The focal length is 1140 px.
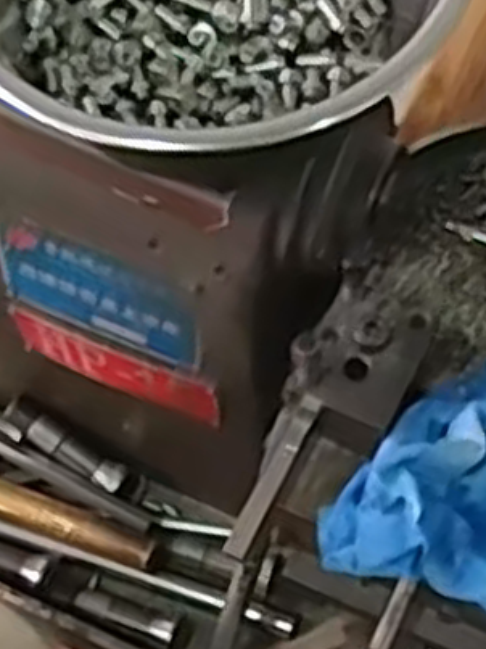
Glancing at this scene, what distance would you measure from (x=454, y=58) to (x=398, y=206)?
0.463 feet

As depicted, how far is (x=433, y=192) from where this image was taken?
524 mm

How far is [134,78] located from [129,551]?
0.29 m

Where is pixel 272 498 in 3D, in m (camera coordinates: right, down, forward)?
(0.011, 0.062, 0.403)

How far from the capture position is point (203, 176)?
38.6 cm

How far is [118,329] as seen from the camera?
20.53 inches

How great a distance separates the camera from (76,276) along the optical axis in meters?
0.51

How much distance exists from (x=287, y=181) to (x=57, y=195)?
0.326 ft

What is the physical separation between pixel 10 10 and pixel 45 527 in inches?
11.49

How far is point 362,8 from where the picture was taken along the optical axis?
419 mm

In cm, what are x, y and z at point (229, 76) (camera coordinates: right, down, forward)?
(-0.4, -8.4, 40.4)

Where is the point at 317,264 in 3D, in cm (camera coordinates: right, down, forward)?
(2.9, -2.3, 44.4)

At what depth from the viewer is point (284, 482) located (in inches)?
16.16

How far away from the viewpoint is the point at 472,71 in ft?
2.11

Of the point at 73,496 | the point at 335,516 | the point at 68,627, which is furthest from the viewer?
the point at 73,496

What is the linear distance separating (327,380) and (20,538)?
307 millimetres

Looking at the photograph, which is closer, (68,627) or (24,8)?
(24,8)

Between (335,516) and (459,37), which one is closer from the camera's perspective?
(335,516)

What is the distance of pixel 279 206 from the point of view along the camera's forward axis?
0.43 m

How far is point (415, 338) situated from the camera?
406 millimetres

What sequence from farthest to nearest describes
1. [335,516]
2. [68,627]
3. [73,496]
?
[73,496] > [68,627] > [335,516]

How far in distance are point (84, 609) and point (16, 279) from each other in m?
0.19
